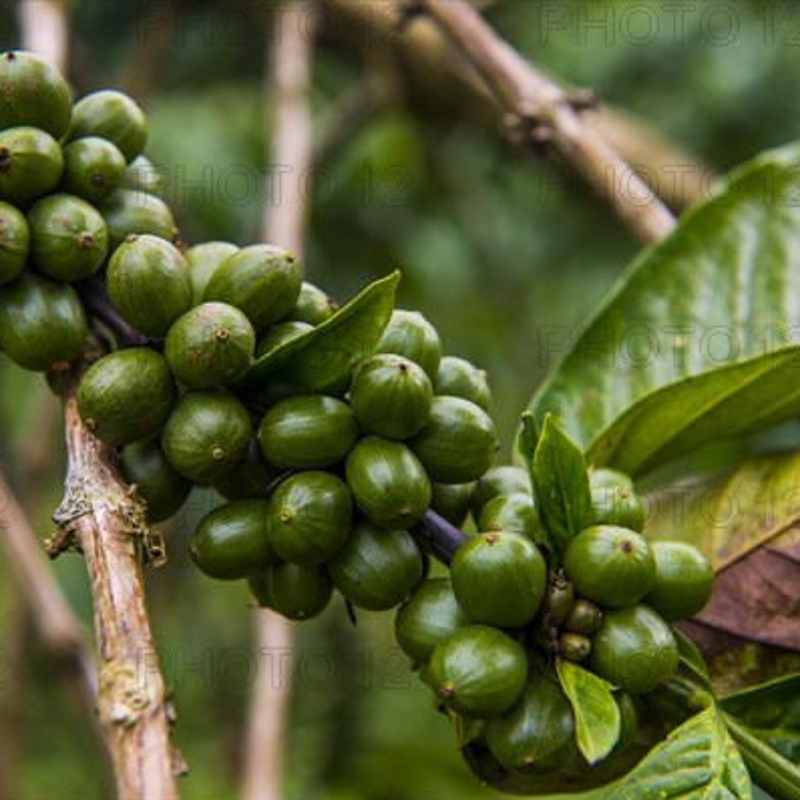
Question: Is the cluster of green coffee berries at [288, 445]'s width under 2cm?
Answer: no

